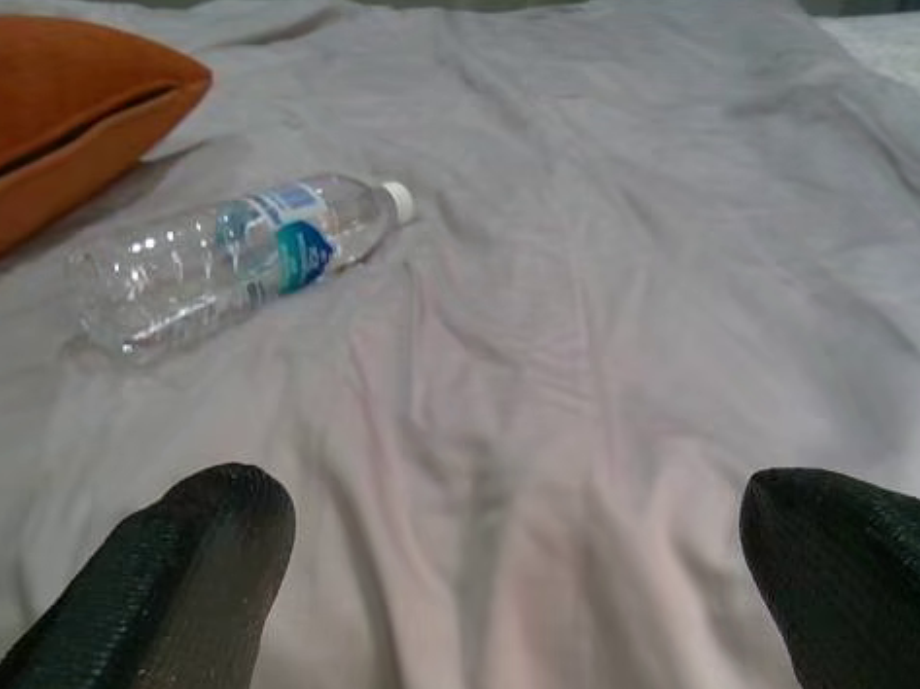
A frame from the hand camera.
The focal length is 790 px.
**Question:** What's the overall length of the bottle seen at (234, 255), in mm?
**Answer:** Probably 209 mm.

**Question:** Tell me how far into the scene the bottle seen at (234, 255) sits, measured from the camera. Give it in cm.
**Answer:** About 41 cm.

